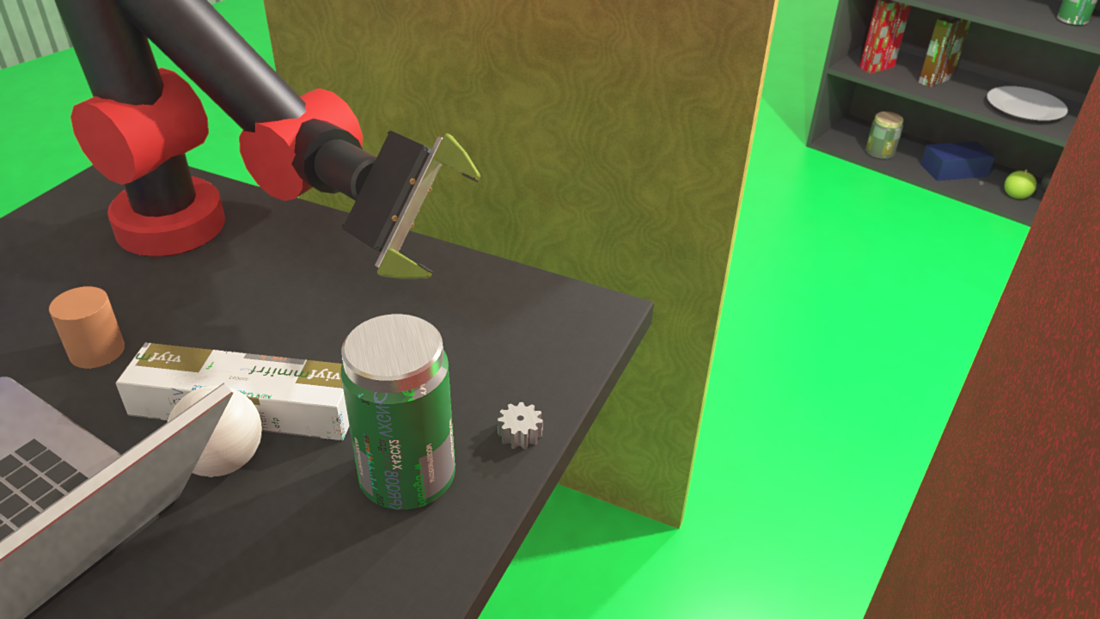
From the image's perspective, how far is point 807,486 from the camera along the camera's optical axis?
1.565 m

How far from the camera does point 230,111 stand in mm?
841

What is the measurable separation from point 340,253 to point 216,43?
0.225 m

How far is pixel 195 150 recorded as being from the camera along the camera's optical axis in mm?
2428

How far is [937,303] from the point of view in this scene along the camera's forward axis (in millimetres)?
1977

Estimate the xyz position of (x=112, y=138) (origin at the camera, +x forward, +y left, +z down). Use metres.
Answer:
(0.813, 0.396, -0.154)

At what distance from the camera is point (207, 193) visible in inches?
36.25

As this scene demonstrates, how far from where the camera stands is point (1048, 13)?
209.6 cm

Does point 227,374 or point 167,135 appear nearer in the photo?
point 227,374

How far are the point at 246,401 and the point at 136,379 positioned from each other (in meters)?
0.107

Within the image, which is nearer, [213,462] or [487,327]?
[213,462]

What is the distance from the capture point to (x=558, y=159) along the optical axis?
1.166m

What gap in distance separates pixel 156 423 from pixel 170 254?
23.2cm

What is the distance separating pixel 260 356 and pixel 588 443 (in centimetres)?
81.2

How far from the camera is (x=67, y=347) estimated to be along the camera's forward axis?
0.755 metres

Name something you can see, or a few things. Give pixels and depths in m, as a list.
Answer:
- jar (399, 410): 0.587 m
- cylinder (87, 327): 0.741 m

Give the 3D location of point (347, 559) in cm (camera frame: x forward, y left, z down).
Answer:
(62.3, 14.0, 17.3)
